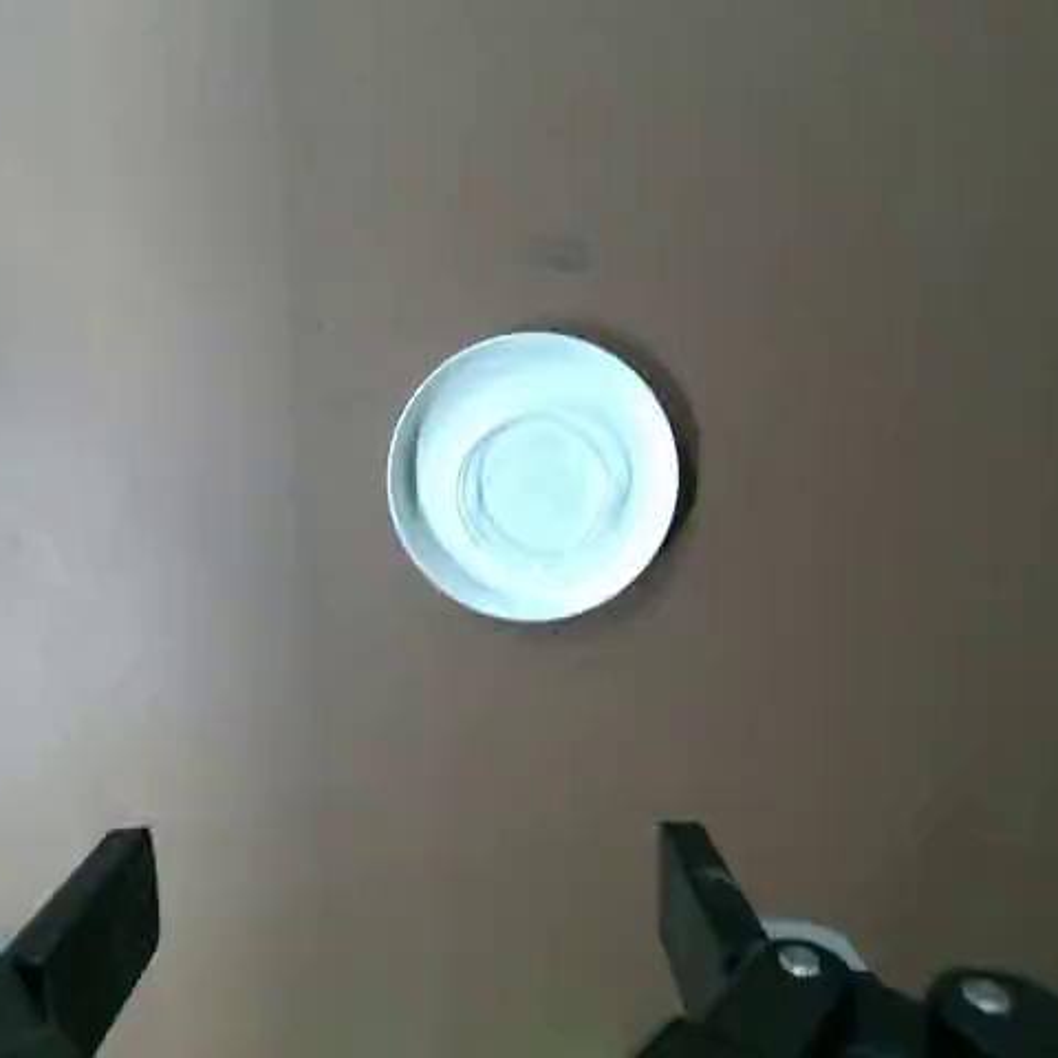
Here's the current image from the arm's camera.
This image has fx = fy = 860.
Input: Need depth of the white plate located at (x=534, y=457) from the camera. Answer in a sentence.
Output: That's 21.7 in.
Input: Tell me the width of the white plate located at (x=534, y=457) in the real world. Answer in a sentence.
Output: I'd put it at 7.2 in.
